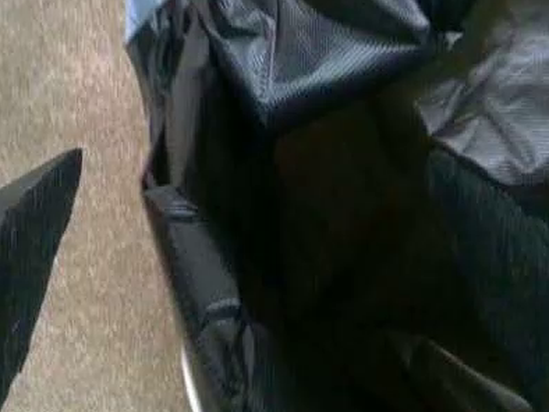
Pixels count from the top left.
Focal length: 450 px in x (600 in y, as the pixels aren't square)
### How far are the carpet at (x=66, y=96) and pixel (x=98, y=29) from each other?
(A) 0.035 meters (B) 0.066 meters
B

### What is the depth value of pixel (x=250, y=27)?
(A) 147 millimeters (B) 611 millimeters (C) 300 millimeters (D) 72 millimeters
A

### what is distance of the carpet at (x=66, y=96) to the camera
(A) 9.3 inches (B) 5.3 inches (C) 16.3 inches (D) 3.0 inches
C

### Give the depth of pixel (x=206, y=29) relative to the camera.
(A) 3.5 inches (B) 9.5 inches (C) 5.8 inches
C

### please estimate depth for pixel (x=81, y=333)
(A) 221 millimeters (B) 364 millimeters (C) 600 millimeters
B

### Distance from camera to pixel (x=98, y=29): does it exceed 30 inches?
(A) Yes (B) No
B

